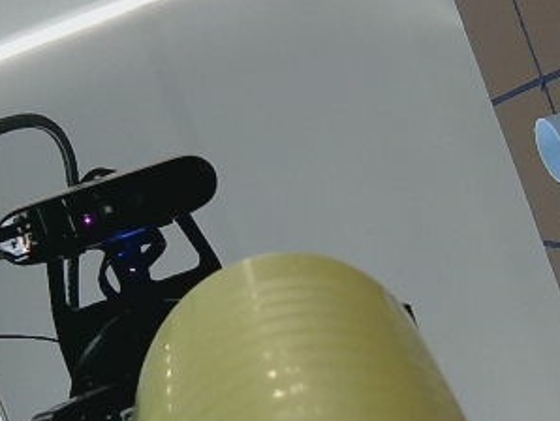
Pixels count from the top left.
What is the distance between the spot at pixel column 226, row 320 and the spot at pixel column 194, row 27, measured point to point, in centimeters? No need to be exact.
Approx. 249 cm.

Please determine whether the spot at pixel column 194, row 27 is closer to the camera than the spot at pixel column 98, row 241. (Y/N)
N.

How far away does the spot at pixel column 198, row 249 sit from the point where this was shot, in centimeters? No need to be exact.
Approx. 38 cm.

